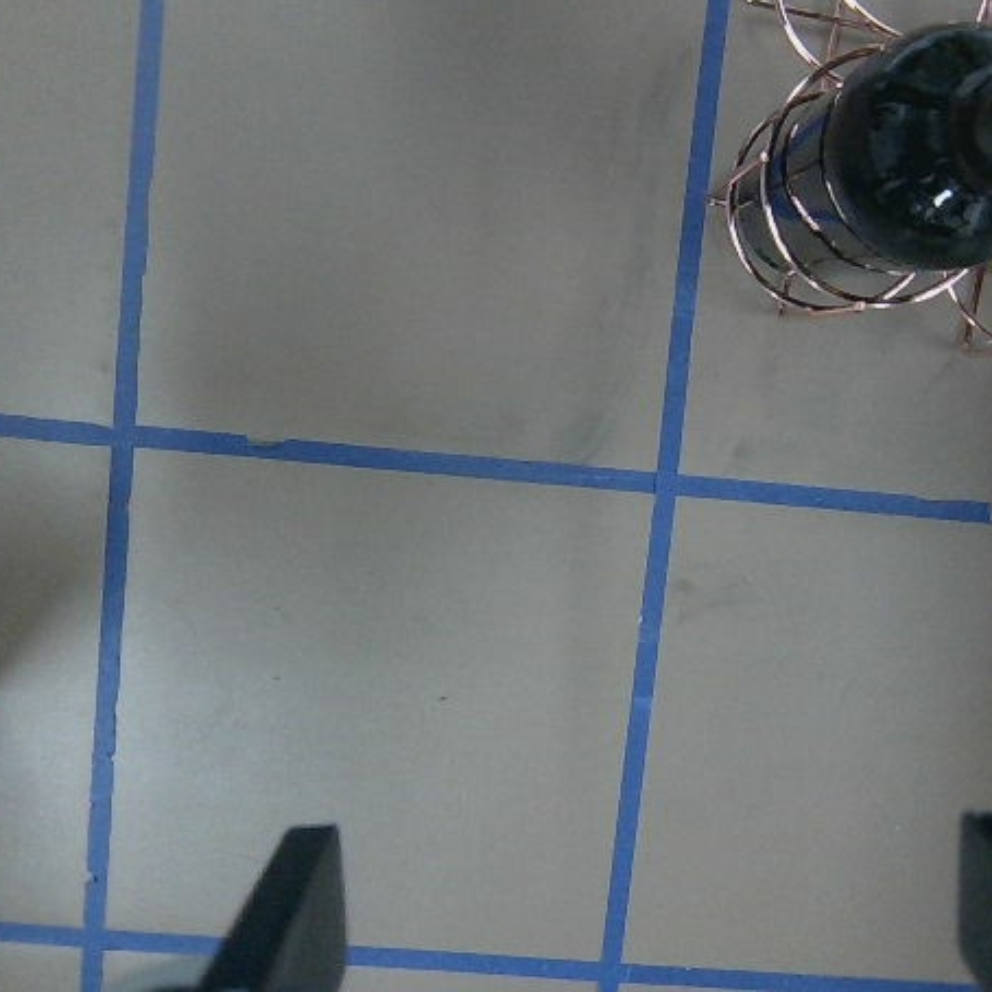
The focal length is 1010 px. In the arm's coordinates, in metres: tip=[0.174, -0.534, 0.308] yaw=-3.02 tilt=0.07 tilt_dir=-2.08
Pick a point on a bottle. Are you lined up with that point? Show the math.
Bottle: pixel (925, 167)
Where the gripper would land: (570, 570)
Error right in the image ≈ 0.090 m
Error up in the image ≈ 0.134 m
Image right, in the arm's axes = (cos(yaw), sin(yaw)) = (cos(-3.02), sin(-3.02)) = (-0.993, -0.121)
Image up, in the arm's axes = (-sin(yaw), cos(yaw)) = (0.121, -0.993)
Move = error right × image right + error up × image up = 0.090 × (-0.993, -0.121) + 0.134 × (0.121, -0.993) = (-0.073, -0.144) m
New position = tip + move = (0.174, -0.534) + (-0.073, -0.144) = (0.101, -0.678) m
Length of the move = √((-0.073)² + (-0.144)²) = 0.161 m
Lined up (within 0.02 m)? 0.161 ≥ 0.02, so no
